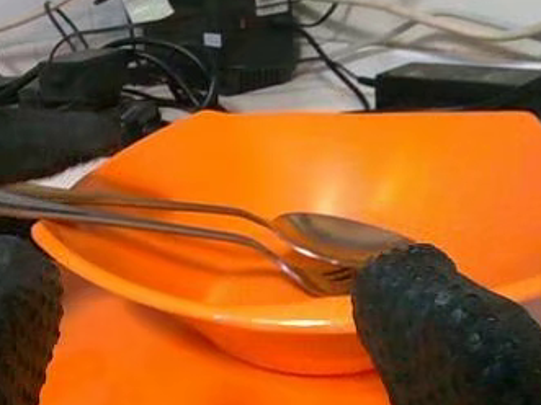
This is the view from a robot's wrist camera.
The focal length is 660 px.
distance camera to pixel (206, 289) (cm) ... 26.5
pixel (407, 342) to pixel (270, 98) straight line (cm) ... 55.3
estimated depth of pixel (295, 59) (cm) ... 68.5
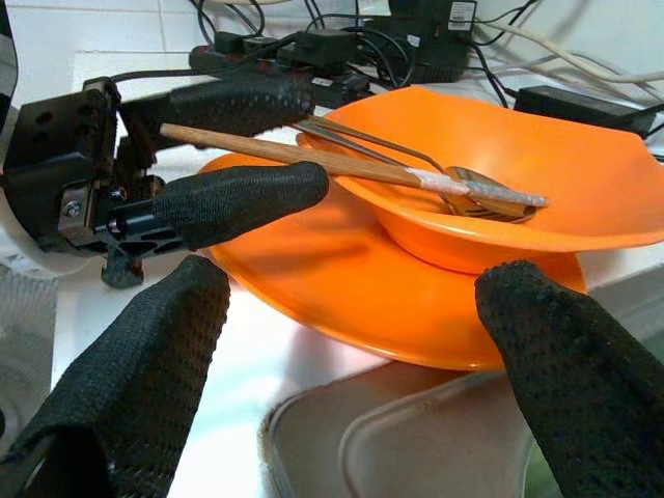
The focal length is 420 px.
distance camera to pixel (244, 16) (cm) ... 64.0
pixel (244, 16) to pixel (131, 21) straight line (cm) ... 16.7
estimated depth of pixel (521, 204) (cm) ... 24.4
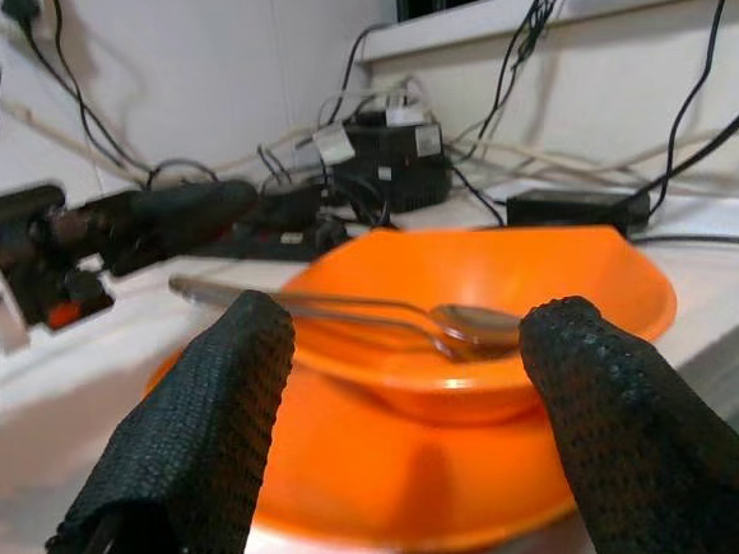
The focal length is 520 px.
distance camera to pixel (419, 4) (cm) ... 73.6
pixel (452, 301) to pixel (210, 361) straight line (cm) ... 25.6
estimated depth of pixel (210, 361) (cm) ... 7.3
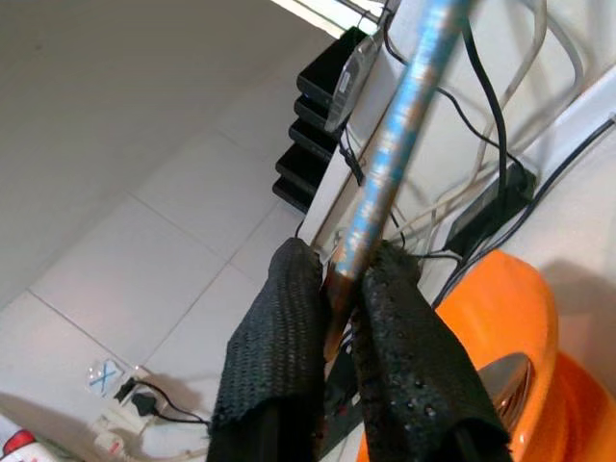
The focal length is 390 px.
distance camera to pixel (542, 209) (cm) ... 40.1
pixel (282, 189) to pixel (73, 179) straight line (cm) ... 49.7
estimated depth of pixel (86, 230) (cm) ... 86.3
